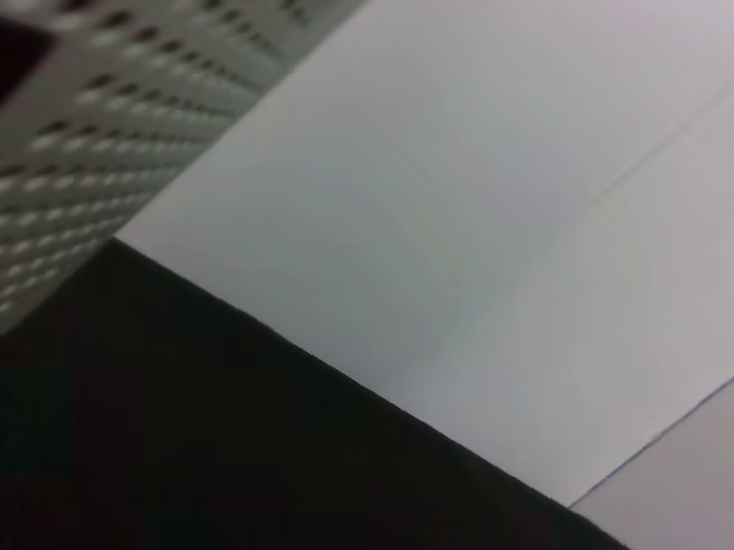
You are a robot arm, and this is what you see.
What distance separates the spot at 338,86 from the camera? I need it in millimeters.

It's roughly 405 millimeters from the lens.

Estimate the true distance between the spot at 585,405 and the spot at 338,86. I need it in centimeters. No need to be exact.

Roughly 43 centimeters in a straight line.

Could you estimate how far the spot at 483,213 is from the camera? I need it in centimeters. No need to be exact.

Close to 50 centimeters.

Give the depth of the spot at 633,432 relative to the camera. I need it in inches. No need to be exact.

Roughly 30 inches from the viewpoint.

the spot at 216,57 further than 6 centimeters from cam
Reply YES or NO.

YES

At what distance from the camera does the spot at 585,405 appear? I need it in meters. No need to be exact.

About 0.68 meters.

